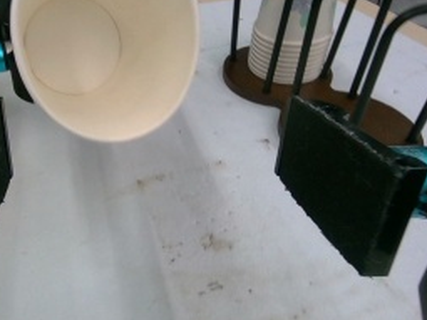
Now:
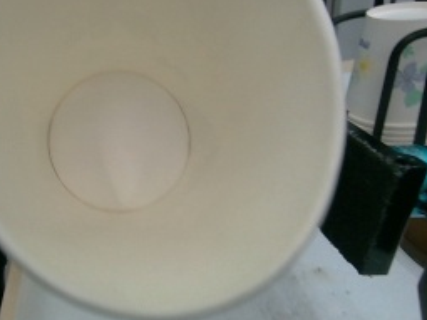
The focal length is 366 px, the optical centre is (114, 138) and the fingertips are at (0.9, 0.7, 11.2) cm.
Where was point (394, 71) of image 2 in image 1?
out of view
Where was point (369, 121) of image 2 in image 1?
[271, 39]
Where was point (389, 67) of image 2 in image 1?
out of view
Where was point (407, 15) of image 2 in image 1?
out of view
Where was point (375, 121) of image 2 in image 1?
[275, 39]
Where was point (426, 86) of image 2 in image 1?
[311, 9]
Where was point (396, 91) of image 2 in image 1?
[293, 13]
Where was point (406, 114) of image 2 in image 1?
[299, 34]
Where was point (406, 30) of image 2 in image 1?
out of view
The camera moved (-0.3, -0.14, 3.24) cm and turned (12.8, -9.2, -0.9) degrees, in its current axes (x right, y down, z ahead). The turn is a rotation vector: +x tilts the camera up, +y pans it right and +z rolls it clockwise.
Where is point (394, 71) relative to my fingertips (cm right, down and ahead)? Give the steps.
Match in image 1: out of view, so can't triangulate
Estimated depth ~ 24.8 cm
Right of the camera ~ 19.2 cm
Down from the camera ~ -4.6 cm
Offset = (right, down, depth) - fingertips = (19.2, -4.6, 24.8) - (0.9, 0.7, 11.2) = (18.3, -5.3, 13.6) cm
Between the fingers? no
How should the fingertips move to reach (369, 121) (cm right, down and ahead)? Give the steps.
Match in image 1: (271, 39)
Lens distortion: small
Without the rotation = (271, 39) rotated by (-12.8, 9.2, 0.9) degrees = (340, 122)
Disparity in x = 340 - 369 = -29 px
Pixels from centre = 340 - 114 = 226 px
Depth = (focal length * move right - pixels from centre * move ahead) / disparity = (366 * (-0.3) - 226 * 3.24) / (-29) = (-109.8 - 732.24) / (-29) = -842.04 / (-29) = 29.0 cm
Right of the camera ~ 20.4 cm
Down from the camera ~ -1.4 cm
Offset = (right, down, depth) - fingertips = (20.4, -1.4, 29.0) - (0.9, 0.7, 11.2) = (19.5, -2.1, 17.8) cm
Between the fingers? no
